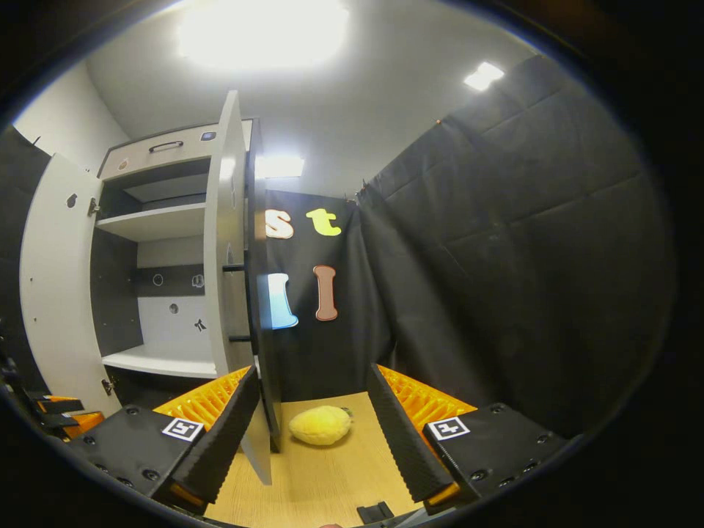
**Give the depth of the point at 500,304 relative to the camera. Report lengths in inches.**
It's 27.3 in away.

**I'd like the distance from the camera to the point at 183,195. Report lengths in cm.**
I'd say 65.7 cm.

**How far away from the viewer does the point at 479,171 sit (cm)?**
I'd say 71.8 cm.

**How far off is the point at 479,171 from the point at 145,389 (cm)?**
146.6 cm or so.

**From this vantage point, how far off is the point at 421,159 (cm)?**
Roughly 97.8 cm.

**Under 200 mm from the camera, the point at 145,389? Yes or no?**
no

